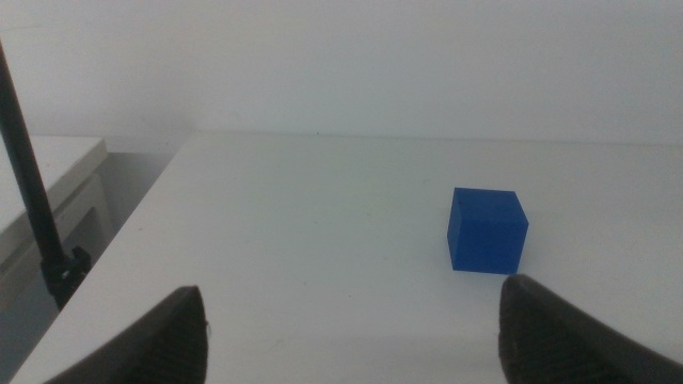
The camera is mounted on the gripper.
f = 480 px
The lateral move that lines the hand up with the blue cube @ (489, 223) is eleven centimetres to the right.
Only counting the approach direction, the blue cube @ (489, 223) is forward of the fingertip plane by twenty-three centimetres.
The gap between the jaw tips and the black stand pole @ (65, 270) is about thirty-nine centimetres.
